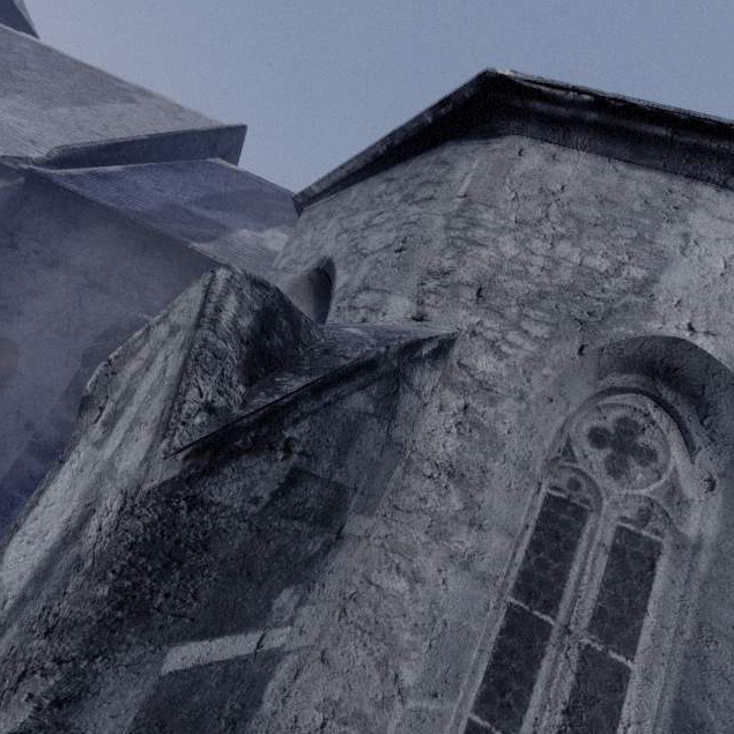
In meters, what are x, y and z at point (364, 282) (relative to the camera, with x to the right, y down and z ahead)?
(-0.02, -0.60, 2.63)

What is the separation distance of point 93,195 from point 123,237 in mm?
883

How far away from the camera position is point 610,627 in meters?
1.89

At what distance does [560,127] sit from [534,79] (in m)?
0.34

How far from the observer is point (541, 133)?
2542 mm

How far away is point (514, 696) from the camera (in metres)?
1.86

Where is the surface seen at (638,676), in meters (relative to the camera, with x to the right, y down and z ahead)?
(1.32, 1.51, 1.81)

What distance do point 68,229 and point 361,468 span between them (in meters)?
9.04

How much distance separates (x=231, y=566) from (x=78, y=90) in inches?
613

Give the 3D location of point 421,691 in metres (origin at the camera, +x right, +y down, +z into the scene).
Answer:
(0.25, 1.50, 1.71)

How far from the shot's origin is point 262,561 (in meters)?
1.33

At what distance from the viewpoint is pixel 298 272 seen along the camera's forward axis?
11.7 feet

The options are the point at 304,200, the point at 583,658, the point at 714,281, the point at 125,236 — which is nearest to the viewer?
the point at 583,658

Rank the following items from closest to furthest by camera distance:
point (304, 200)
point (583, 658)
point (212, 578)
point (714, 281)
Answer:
point (212, 578) < point (583, 658) < point (714, 281) < point (304, 200)

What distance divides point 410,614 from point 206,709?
907 mm

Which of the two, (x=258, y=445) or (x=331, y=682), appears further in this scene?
(x=331, y=682)

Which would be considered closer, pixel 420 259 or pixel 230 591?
pixel 230 591

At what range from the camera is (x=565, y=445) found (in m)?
2.22

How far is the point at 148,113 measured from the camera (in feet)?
37.4

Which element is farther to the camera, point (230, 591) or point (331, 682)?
point (331, 682)

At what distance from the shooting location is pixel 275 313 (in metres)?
1.37

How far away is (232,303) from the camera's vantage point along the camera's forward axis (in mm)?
1199

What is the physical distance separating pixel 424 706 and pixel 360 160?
13.4ft
